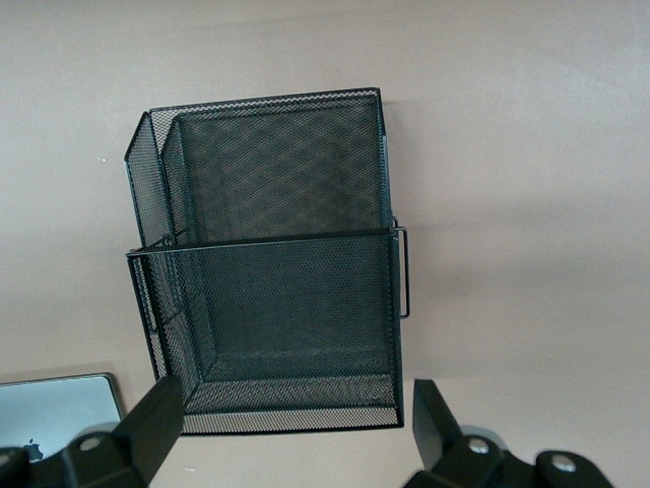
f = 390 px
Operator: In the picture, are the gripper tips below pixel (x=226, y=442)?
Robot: No
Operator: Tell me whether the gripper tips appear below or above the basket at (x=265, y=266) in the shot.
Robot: Below
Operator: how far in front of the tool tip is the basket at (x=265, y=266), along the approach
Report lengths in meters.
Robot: 0.351
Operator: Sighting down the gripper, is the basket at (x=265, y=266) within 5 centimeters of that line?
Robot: No
